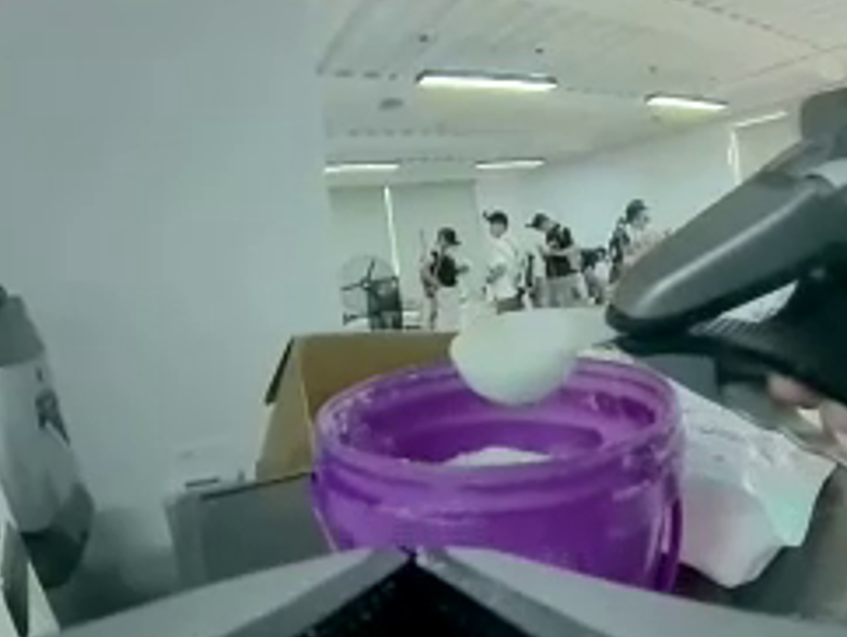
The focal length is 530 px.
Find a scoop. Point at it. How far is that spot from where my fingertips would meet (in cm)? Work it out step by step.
Where the fingertips would meet: pixel (436, 534), depth ≈ 11.0 cm
Scoop: pixel (519, 362), depth ≈ 17.0 cm
Ahead = object depth - fingertip depth = 17.0 - 11.0 = 6.0 cm
Right of the fingertips ≈ 3.1 cm
Down from the fingertips ≈ -3.0 cm
Distance = sqrt(ahead^2 + right^2 + down^2) = sqrt(6.0^2 + 3.1^2 + (-3.0)^2) = 7.4 cm
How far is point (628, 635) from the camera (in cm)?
6.4
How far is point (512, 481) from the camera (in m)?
0.164
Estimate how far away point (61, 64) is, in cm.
114.9
